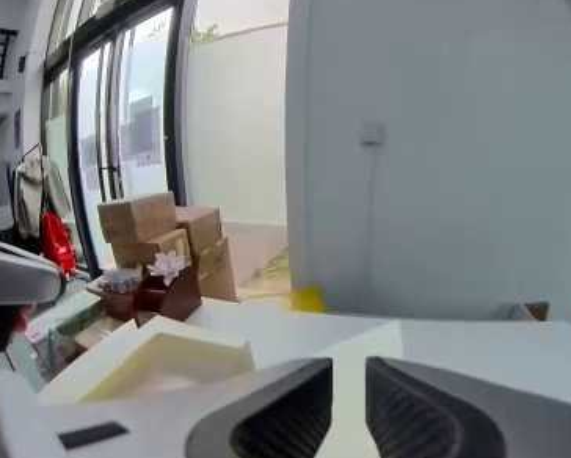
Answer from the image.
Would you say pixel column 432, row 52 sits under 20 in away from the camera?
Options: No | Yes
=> No
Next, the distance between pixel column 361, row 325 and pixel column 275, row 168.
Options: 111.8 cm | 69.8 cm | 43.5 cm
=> 111.8 cm
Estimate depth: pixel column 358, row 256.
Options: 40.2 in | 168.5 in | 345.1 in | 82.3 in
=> 40.2 in
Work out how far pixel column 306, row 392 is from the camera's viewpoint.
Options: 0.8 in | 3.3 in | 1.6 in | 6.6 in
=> 3.3 in
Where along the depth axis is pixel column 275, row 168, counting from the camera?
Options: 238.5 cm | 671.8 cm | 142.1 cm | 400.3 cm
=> 142.1 cm
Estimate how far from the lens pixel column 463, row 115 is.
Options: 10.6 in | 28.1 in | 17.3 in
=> 28.1 in
